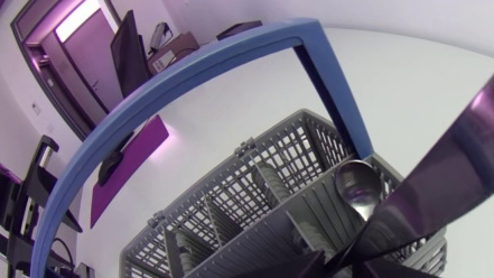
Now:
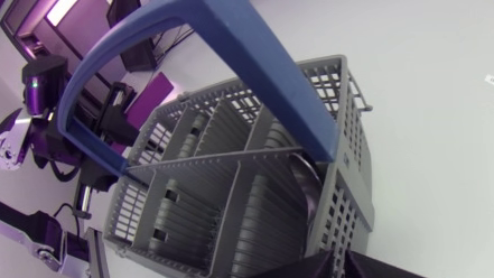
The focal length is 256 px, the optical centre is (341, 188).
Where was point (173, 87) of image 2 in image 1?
[168, 135]
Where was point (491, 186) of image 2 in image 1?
[457, 253]
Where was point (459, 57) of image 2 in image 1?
[435, 120]
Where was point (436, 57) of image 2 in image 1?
[412, 121]
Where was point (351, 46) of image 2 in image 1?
hidden
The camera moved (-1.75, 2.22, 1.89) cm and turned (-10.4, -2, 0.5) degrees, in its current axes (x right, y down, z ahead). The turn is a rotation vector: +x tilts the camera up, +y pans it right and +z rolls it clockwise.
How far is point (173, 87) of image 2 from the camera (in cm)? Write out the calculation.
In image 1: (168, 135)
Lens distortion: too large to triangulate
Estimated depth: about 48.7 cm
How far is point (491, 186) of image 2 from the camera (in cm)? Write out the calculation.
In image 1: (457, 253)
Lens distortion: too large to triangulate
Estimated depth: about 20.2 cm
